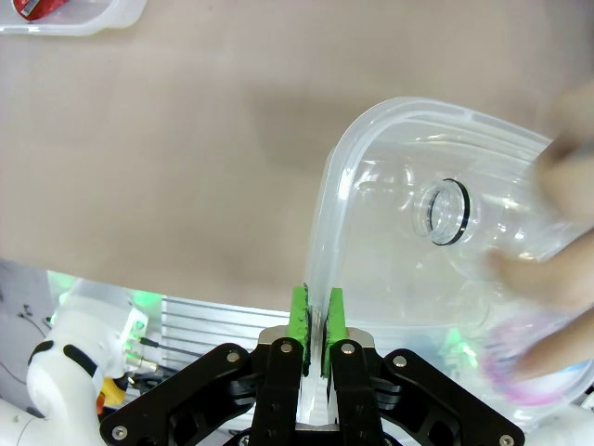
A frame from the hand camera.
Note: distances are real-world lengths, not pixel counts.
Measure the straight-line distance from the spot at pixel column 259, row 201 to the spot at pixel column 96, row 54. 25.0 centimetres.
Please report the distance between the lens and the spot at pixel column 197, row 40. 29.6 centimetres.
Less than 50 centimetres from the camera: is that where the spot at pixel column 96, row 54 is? Yes.
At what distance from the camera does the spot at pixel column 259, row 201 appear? 36.8 centimetres.
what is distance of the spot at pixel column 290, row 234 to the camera 38.7 centimetres.
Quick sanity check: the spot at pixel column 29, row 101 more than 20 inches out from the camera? No.
